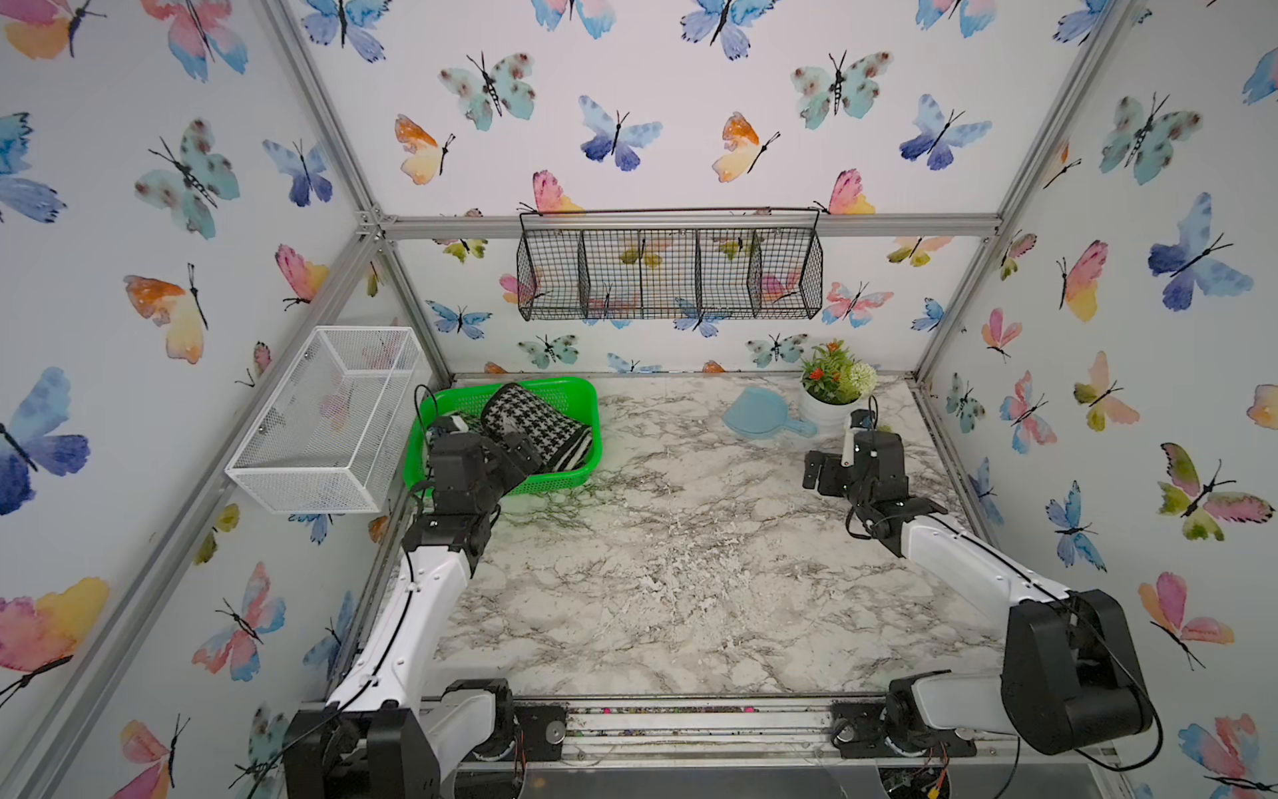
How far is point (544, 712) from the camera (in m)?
0.77
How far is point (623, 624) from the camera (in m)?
0.86
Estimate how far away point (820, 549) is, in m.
0.94
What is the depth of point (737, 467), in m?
1.06
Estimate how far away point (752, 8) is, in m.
0.72
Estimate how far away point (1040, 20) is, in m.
0.73
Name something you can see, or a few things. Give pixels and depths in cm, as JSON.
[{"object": "flower plant in white pot", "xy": [833, 384], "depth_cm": 100.8}, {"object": "white wire mesh basket", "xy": [335, 439], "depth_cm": 61.9}]
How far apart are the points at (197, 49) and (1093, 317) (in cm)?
129.6
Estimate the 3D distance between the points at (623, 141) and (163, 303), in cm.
68.2
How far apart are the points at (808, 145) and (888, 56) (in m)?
0.16
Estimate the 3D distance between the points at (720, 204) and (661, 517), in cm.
60.7
